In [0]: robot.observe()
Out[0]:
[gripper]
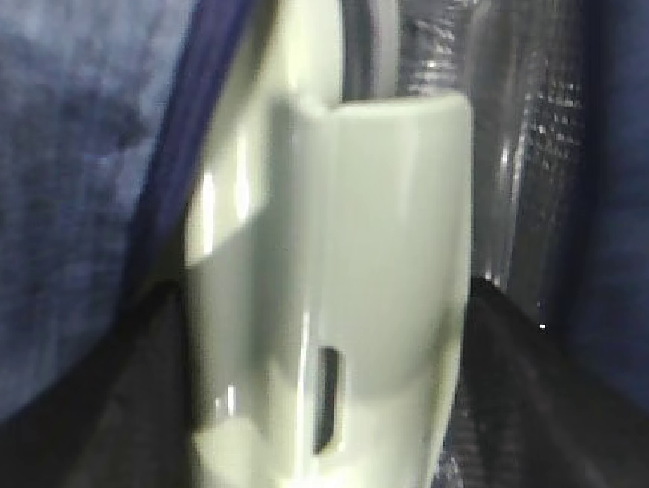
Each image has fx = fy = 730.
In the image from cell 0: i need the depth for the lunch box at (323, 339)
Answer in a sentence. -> The lunch box at (323, 339) appears at a camera distance of 100 millimeters.
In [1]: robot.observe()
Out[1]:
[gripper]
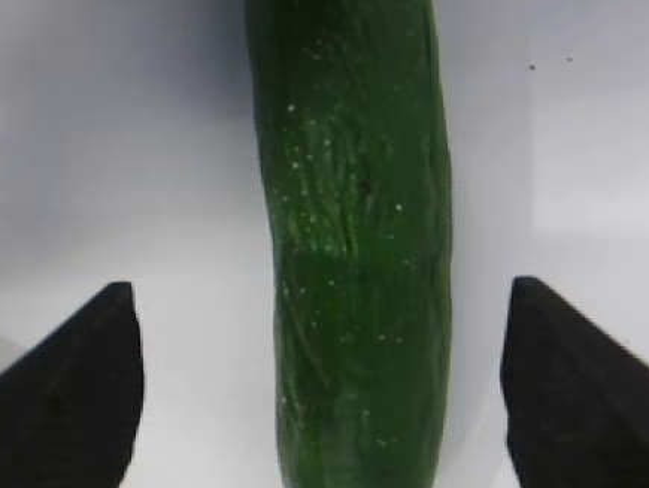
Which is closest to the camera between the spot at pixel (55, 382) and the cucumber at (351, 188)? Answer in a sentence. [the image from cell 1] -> Of the spot at pixel (55, 382) and the cucumber at (351, 188), the one in front from the camera's view is the spot at pixel (55, 382).
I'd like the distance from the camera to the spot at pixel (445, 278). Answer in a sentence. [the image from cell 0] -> The estimated depth of the spot at pixel (445, 278) from the camera is 102 millimeters.
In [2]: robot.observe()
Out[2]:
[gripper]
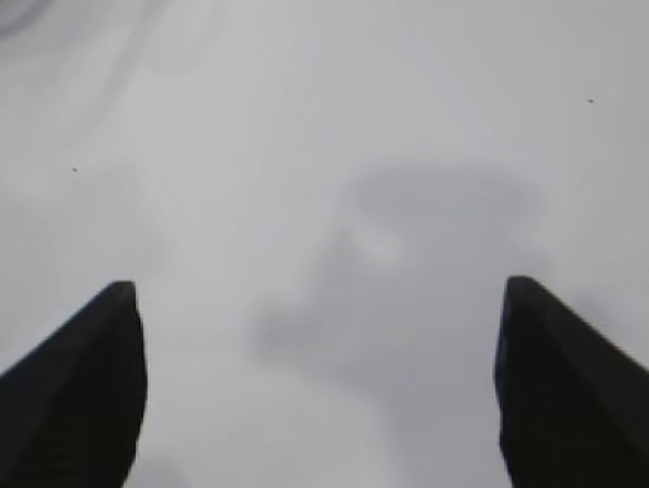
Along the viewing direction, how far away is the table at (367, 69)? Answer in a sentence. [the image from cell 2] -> The scene depth at the table at (367, 69) is 460 millimeters.
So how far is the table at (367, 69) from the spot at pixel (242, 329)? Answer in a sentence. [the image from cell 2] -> Measured in 3D, the distance from the table at (367, 69) to the spot at pixel (242, 329) is 192 millimeters.
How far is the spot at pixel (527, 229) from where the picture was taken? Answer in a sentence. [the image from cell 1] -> Relative to the camera, the spot at pixel (527, 229) sits at a depth of 192 millimeters.
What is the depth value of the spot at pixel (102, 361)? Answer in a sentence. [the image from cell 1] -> The picture puts the spot at pixel (102, 361) at a depth of 102 millimeters.
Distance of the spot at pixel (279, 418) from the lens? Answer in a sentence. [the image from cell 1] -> From the lens, the spot at pixel (279, 418) is about 172 millimeters away.
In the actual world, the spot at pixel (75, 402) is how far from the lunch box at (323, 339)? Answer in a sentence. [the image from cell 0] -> Between the spot at pixel (75, 402) and the lunch box at (323, 339), the distance is 32 millimeters.
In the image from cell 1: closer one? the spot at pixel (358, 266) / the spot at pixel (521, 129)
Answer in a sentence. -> Depth-wise, of the spot at pixel (358, 266) and the spot at pixel (521, 129), the nearer is the spot at pixel (358, 266).
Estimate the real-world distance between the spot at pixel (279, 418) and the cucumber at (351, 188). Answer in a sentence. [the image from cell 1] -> The 3D distance between the spot at pixel (279, 418) and the cucumber at (351, 188) comes to 57 millimeters.
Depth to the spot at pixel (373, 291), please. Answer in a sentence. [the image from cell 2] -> The spot at pixel (373, 291) has a depth from the camera of 382 millimeters.
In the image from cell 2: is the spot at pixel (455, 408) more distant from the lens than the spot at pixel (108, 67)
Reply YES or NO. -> NO
